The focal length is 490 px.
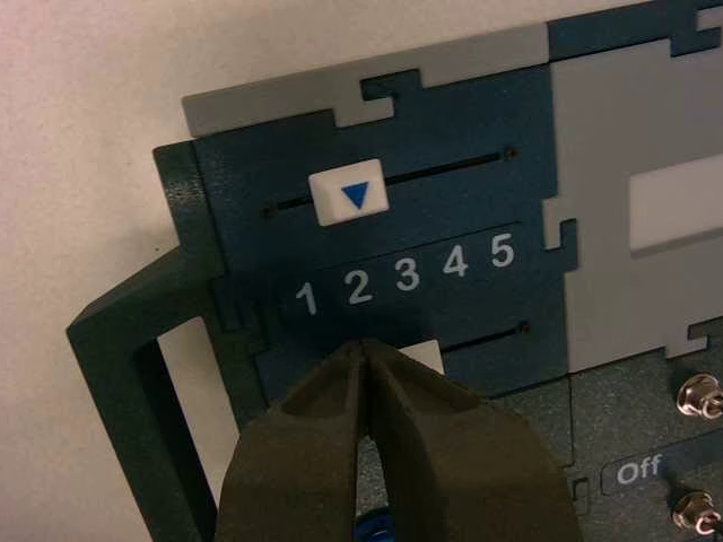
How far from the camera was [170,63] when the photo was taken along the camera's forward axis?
7.61 inches

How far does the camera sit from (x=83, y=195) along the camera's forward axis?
199 millimetres

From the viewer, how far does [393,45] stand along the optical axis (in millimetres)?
210

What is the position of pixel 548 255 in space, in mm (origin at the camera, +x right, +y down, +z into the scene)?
(57, -5, 155)

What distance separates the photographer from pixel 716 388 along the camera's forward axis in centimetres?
18.0

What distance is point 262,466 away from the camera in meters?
0.071

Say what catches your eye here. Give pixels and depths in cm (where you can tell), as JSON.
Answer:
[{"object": "twin white slider", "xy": [347, 198], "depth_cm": 12.0}, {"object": "bottom slider", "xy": [426, 356]}]

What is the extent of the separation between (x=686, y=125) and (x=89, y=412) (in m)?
0.264

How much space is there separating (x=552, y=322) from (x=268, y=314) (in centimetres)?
9.2

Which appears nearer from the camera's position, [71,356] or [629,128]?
[629,128]

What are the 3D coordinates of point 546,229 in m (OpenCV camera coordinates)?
(0.056, -0.013, 0.153)

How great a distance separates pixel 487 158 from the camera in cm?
14.2

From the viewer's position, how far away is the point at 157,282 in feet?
0.430

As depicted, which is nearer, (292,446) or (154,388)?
(292,446)

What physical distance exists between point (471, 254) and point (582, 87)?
0.185ft

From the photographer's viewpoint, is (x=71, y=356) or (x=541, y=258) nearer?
(x=541, y=258)

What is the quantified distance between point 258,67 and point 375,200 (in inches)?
4.48

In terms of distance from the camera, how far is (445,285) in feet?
0.490
